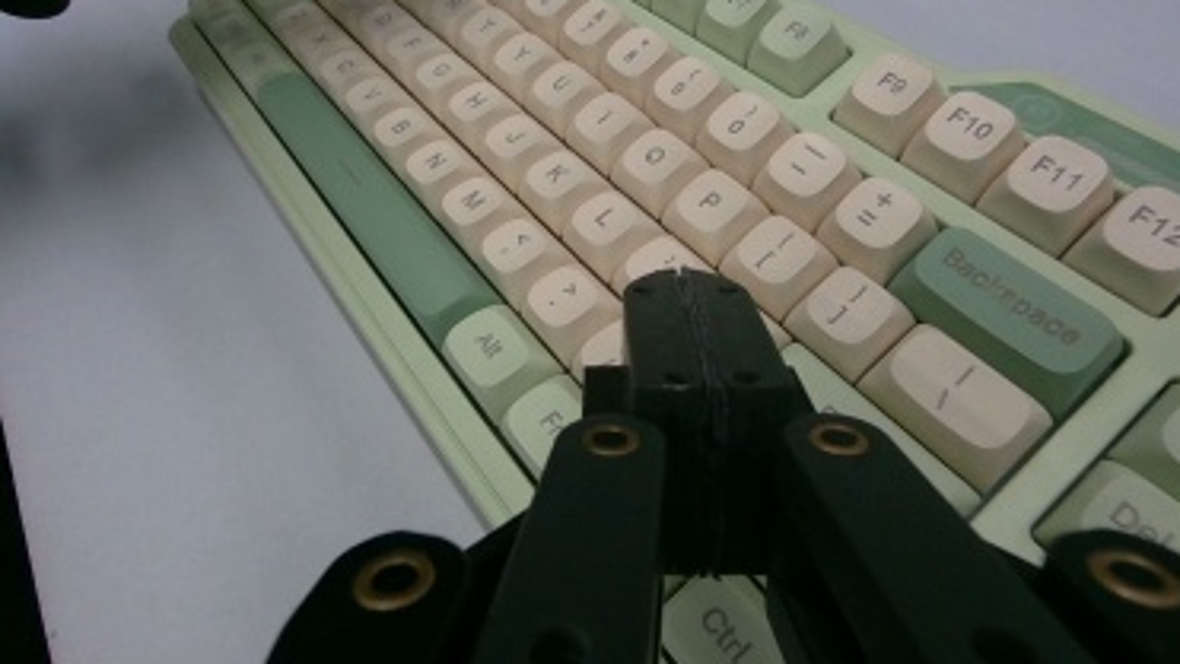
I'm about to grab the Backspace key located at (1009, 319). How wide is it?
Approx. 1.8 cm
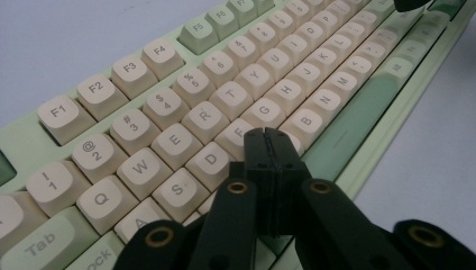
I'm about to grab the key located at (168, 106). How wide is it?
Approx. 1.8 cm
